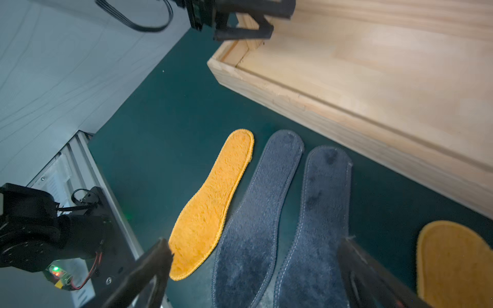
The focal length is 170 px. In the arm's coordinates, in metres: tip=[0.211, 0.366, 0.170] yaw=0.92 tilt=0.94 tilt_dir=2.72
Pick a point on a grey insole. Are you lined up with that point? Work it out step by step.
Grey insole: at (247, 246)
Going straight down, the gripper lands at: (287, 242)
Gap right in the image ≈ -0.056 m
Gap up in the image ≈ -0.005 m
Image right, in the arm's axes = (cos(yaw), sin(yaw)) = (cos(0.92), sin(0.92)) = (0.606, 0.796)
Image up, in the arm's axes = (-sin(yaw), cos(yaw)) = (-0.796, 0.606)
Move = gap right × image right + gap up × image up = -0.056 × (0.606, 0.796) + (-0.005) × (-0.796, 0.606) = (-0.030, -0.048) m
Goal = tip + move = (0.211, 0.366) + (-0.030, -0.048) = (0.181, 0.318) m
Length of the move = √((-0.030)² + (-0.048)²) = 0.057 m
Lined up (within 0.02 m)? 0.057 ≥ 0.02, so no
